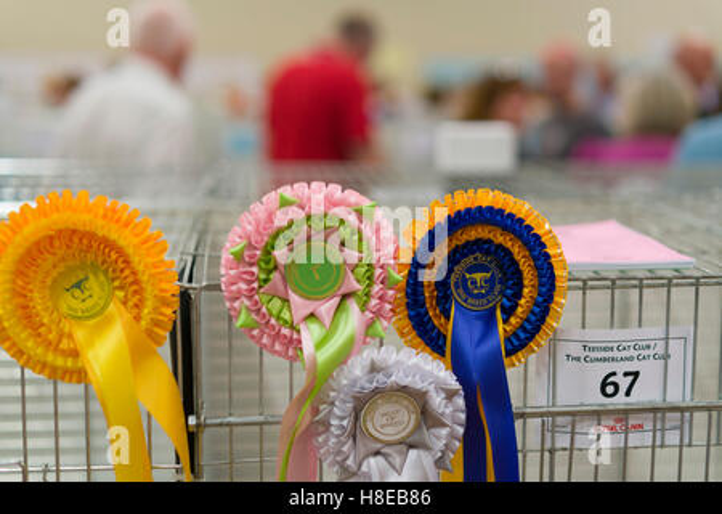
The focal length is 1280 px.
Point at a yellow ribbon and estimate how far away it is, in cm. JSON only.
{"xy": [130, 384], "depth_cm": 110.0}
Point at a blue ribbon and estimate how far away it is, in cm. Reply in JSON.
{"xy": [483, 394], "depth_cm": 111.1}
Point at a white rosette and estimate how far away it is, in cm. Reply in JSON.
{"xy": [422, 424], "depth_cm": 108.4}
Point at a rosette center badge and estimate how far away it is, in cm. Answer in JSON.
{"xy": [477, 281], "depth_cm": 112.7}
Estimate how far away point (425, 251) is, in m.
1.12
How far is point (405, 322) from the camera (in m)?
1.13
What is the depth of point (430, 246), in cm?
111.7
